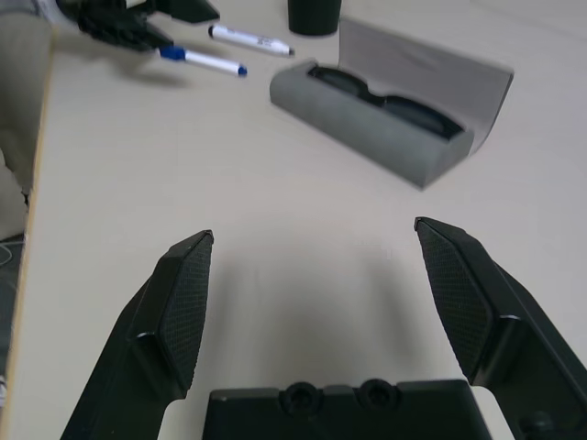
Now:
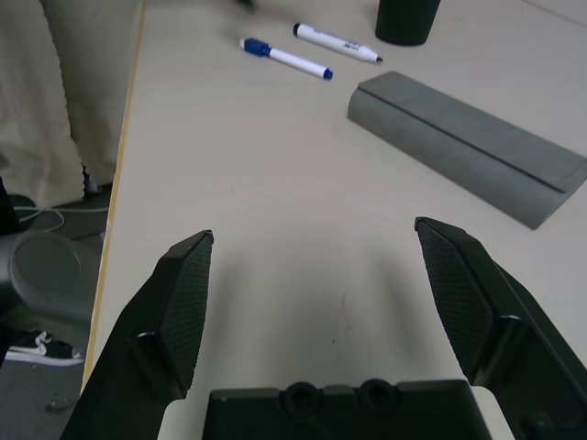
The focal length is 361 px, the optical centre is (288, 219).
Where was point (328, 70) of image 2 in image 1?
[242, 67]
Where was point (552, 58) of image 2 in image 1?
[449, 33]
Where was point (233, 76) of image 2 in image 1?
[150, 84]
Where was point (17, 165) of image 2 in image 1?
out of view
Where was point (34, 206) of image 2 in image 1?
out of view
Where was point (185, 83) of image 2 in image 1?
[102, 97]
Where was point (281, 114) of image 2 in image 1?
[199, 114]
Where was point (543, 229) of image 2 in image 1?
[442, 187]
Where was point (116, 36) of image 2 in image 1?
[37, 56]
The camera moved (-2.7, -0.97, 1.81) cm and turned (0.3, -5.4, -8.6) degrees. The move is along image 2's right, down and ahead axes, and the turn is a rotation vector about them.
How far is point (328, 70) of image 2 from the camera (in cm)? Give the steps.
Match in image 1: (242, 67)
Lens distortion: small
With the camera's turn undone = (242, 67) rotated by (-0.3, 5.4, 8.6) degrees = (299, 67)
Shift in x = 299 - 328 = -29 px
Pixels from centre = 299 - 288 = 11 px
Depth = (focal length * move right - pixels from centre * move ahead) / shift = (361 * (-2.7) - 11 * 1.81) / (-29) = (-974.7 - 19.91) / (-29) = -994.61 / (-29) = 34.3 cm
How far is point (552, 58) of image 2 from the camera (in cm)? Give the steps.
Match in image 1: (449, 33)
Lens distortion: small
With the camera's turn undone = (449, 33) rotated by (-0.3, 5.4, 8.6) degrees = (519, 56)
Shift in x = 519 - 552 = -33 px
Pixels from centre = 519 - 288 = 231 px
Depth = (focal length * move right - pixels from centre * move ahead) / shift = (361 * (-2.7) - 231 * 1.81) / (-33) = (-974.7 - 418.11) / (-33) = -1392.81 / (-33) = 42.2 cm
